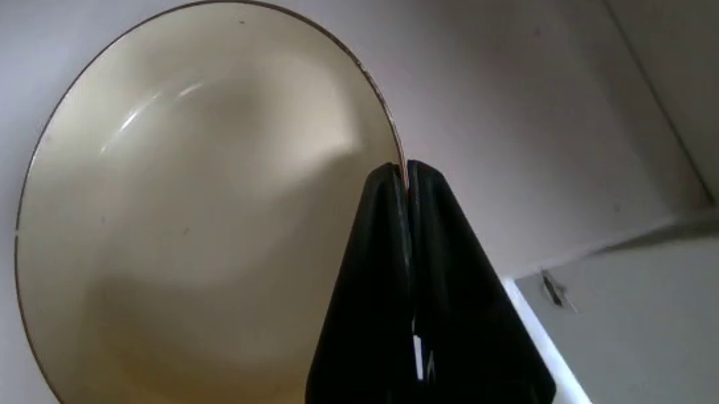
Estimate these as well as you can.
- Which is farther from the spot the photo was taken from, the spot at pixel 204,105 or the spot at pixel 20,64?
= spot at pixel 20,64
- What's the z-distance of the spot at pixel 245,398 from the camera in inches? Digits only.
= 6.0
- Distance from camera to the spot at pixel 19,133: does it exceed 14 inches? True or false?
= false
- Please give distance of the spot at pixel 20,64 from the spot at pixel 19,133. (in inches) Digits only.
= 1.3
- Find the depth of the spot at pixel 452,131. (in inches) Digits only.
= 6.8
- Please tell me the depth of the spot at pixel 180,15 as seen from the camera. (in inches) Digits only.
= 5.9
- Let me know whether the spot at pixel 43,241 is farther from the camera than 5 inches. True or false?
= true
- Find the distance between the spot at pixel 180,15 and the spot at pixel 452,131. (in inches) Digits only.
= 4.3
